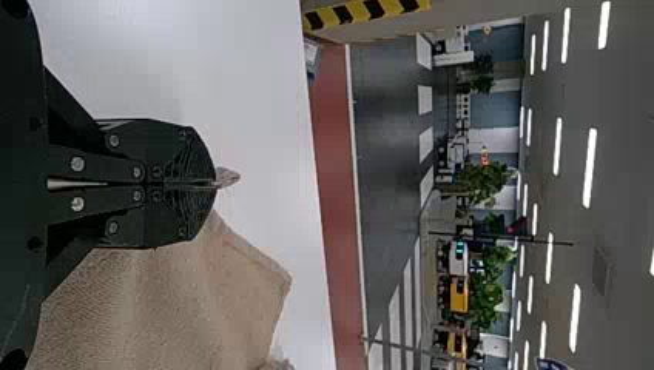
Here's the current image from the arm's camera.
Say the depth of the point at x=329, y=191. 8.7 feet.
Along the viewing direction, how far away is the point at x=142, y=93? 0.9 feet.
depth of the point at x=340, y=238 9.4 feet.
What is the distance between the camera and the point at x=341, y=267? 9.7 feet.
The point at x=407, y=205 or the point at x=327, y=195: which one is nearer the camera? The point at x=327, y=195.
